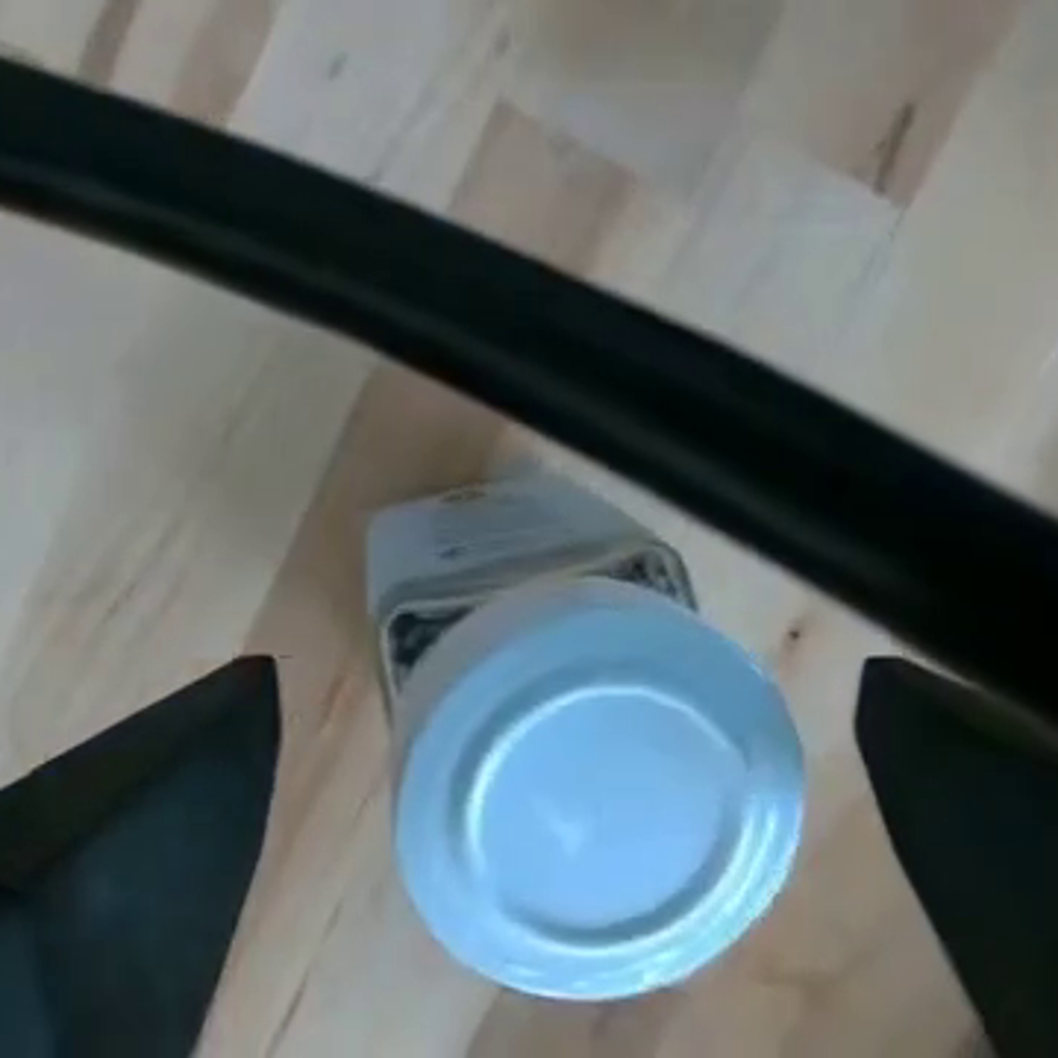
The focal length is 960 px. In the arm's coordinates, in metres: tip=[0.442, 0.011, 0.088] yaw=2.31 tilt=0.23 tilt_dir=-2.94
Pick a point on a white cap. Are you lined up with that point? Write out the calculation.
White cap: at (601, 783)
Going straight down, the gripper lands at: (572, 697)
Error right in the image ≈ 0.000 m
Error up in the image ≈ -0.006 m
Image right, in the arm's axes = (cos(yaw), sin(yaw)) = (cos(2.31), sin(2.31)) = (-0.674, 0.739)
Image up, in the arm's axes = (-sin(yaw), cos(yaw)) = (-0.739, -0.674)
Move = error right × image right + error up × image up = 0.000 × (-0.674, 0.739) + (-0.006) × (-0.739, -0.674) = (0.004, 0.004) m
Target = tip + move = (0.442, 0.011) + (0.004, 0.004) = (0.446, 0.015) m
Distance to move = √(0.004² + 0.004²) = 0.006 m
Lined up (within 0.02 m)? 0.006 < 0.02, so yes
